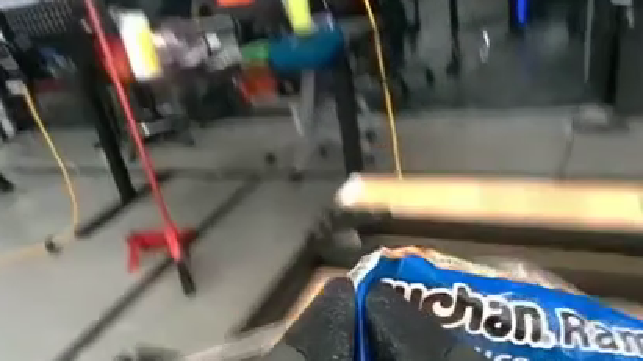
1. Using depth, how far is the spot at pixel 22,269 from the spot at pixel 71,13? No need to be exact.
The spot at pixel 22,269 and the spot at pixel 71,13 are 1.2 meters apart.
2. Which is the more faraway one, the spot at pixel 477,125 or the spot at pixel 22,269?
Looking at the spot at pixel 477,125 and the spot at pixel 22,269, the one further back is the spot at pixel 477,125.
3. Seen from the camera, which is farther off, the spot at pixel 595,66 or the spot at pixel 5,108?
Of the two, the spot at pixel 595,66 and the spot at pixel 5,108, the farther is the spot at pixel 5,108.
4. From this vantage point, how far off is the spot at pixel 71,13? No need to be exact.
Along the camera's viewing axis, the spot at pixel 71,13 is 1.8 meters out.
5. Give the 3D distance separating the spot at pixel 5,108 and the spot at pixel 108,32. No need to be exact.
The spot at pixel 5,108 and the spot at pixel 108,32 sit about 2.6 meters from each other.
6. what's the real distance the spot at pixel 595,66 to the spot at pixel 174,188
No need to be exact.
A straight line from the spot at pixel 595,66 to the spot at pixel 174,188 would be 2.4 meters long.
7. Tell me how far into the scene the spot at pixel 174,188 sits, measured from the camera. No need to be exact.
Along the camera's viewing axis, the spot at pixel 174,188 is 2.8 meters out.
